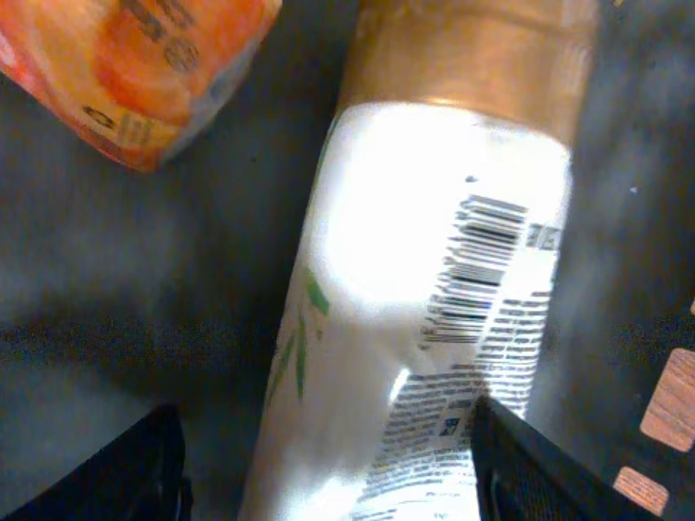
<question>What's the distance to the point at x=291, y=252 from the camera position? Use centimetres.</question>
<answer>11.5 cm</answer>
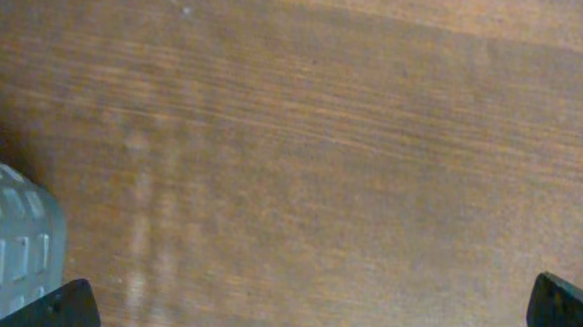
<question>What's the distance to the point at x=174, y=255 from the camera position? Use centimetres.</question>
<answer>31.9 cm</answer>
